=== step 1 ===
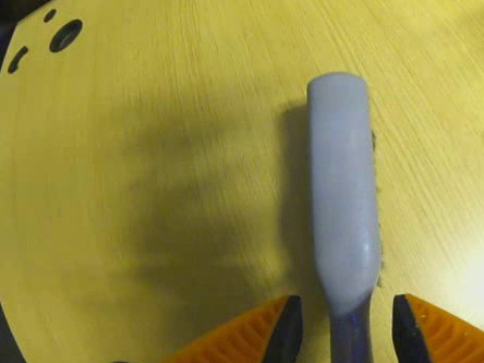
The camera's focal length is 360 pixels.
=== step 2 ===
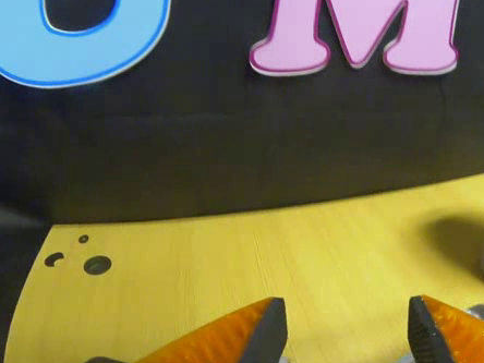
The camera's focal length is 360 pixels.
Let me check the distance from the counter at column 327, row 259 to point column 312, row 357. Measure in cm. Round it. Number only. 19
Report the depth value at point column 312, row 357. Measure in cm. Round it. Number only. 37
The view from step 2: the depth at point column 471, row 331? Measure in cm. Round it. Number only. 9
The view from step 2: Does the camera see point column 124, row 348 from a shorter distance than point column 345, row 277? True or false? True
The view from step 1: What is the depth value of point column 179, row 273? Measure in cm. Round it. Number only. 23
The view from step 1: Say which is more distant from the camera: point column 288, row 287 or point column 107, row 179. point column 107, row 179
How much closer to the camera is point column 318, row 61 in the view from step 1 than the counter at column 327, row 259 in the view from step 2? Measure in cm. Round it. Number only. 29
